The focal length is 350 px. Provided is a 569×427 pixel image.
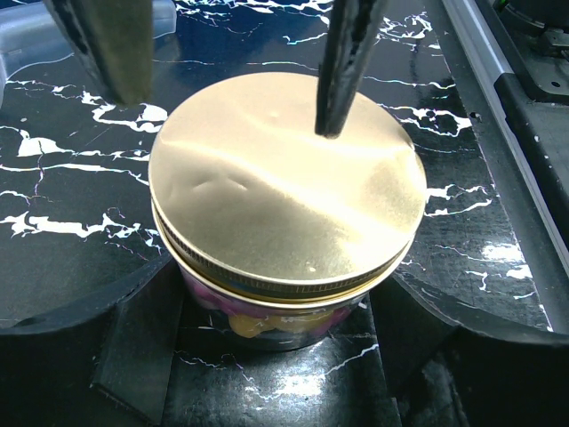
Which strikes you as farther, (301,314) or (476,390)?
(301,314)

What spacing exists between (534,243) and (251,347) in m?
0.17

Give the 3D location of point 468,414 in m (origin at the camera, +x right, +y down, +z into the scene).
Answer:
(0.037, 0.040, 0.069)

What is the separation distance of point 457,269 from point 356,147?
0.10 meters

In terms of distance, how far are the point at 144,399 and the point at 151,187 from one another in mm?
62

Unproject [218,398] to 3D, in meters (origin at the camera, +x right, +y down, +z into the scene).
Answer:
(-0.025, 0.068, 0.128)

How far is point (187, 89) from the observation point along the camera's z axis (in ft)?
0.71

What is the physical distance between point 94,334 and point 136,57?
60 mm

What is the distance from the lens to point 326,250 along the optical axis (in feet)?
0.28

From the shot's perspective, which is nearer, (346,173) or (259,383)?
(346,173)

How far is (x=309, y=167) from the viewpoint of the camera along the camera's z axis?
0.10 meters

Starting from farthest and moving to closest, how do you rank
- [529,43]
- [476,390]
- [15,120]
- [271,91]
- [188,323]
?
[529,43], [15,120], [188,323], [271,91], [476,390]

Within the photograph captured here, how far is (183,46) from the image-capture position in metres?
0.24

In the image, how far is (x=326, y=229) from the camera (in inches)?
3.43

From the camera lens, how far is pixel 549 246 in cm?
20.1

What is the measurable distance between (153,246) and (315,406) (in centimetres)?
9.6

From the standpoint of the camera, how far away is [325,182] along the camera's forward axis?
93mm

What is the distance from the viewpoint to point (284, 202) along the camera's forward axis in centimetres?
8.9

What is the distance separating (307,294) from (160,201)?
4.4 cm

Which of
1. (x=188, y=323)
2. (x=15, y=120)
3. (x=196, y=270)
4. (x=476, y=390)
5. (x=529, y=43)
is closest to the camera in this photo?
(x=476, y=390)

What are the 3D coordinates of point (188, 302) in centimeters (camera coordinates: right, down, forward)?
(-4.1, 3.6, 14.6)

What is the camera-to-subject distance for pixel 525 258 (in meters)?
0.19

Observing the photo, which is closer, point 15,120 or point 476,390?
point 476,390
